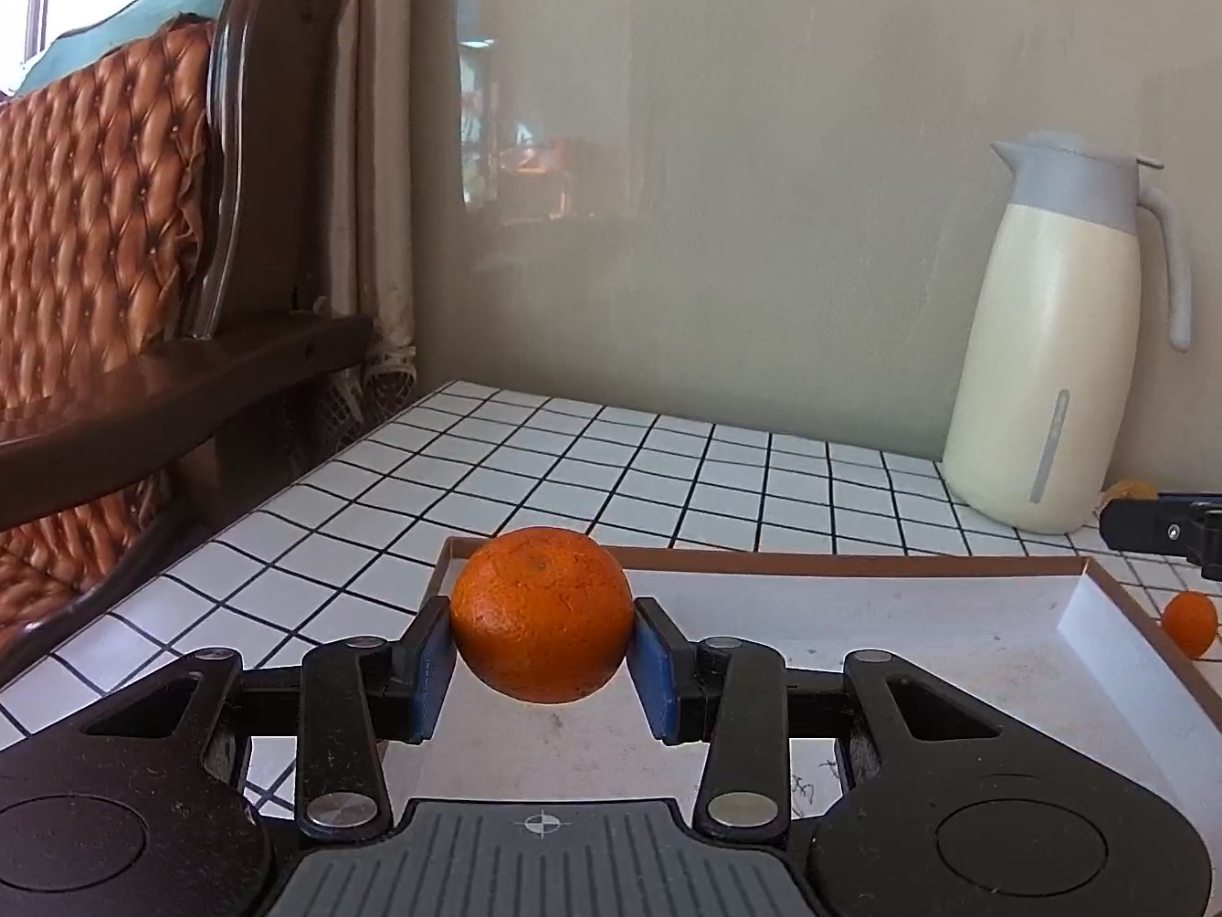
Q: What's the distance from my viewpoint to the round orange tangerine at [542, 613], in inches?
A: Approximately 5.0 inches
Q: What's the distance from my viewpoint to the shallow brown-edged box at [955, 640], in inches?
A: Approximately 11.2 inches
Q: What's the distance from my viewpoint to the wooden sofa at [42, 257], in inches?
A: Approximately 21.1 inches
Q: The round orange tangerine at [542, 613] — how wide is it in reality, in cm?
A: Approximately 3.7 centimetres
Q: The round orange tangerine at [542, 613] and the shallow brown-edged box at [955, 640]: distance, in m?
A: Approximately 0.266 metres
